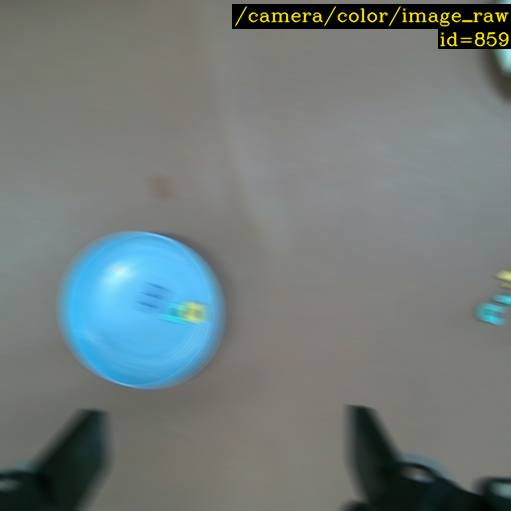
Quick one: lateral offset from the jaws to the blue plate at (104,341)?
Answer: 0.188 m left
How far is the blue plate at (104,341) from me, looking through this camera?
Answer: about 0.541 m
